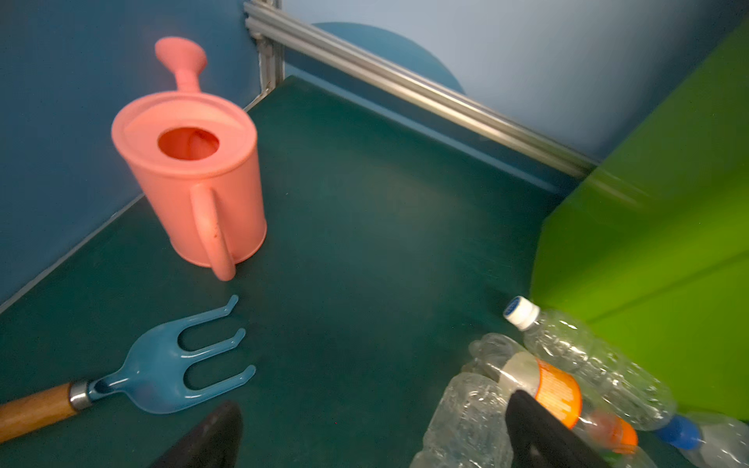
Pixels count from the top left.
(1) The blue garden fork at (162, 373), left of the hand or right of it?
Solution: Left
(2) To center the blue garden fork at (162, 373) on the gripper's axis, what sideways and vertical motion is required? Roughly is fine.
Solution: Left by 0.16 meters, then down by 0.08 meters
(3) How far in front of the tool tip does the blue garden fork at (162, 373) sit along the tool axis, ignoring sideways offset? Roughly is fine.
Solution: 0.09 meters
